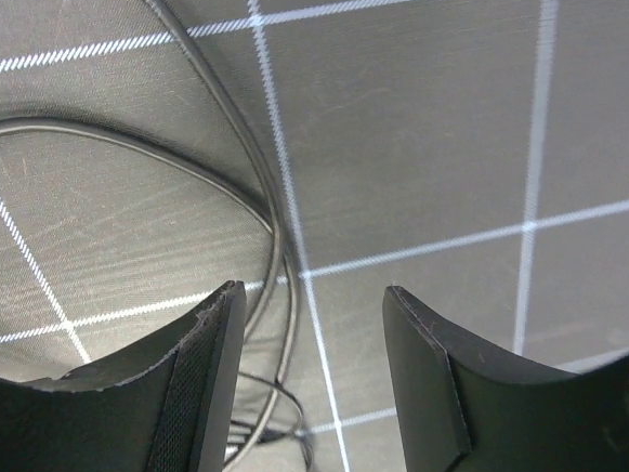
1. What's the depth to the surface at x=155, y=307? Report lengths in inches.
Around 7.6in.
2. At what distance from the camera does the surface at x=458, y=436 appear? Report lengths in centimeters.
Around 7.2cm.
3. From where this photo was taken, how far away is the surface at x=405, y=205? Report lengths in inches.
Around 7.4in.
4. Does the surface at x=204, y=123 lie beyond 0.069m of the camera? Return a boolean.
True
